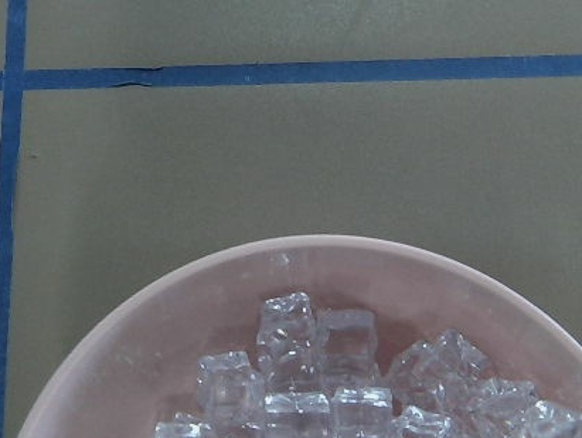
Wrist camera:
Query: Which is the far one, the surface at (201, 367) or the surface at (517, 60)? Tell me briefly.
Result: Looks like the surface at (517, 60).
Query: distance camera the surface at (554, 418)
In centimeters, please. Tell me briefly.
Result: About 21.8 cm from the camera.
Query: How far from the surface at (82, 92) is the surface at (569, 255)? In centimeters, please. Tell me briefly.
Result: Approximately 23.9 cm.
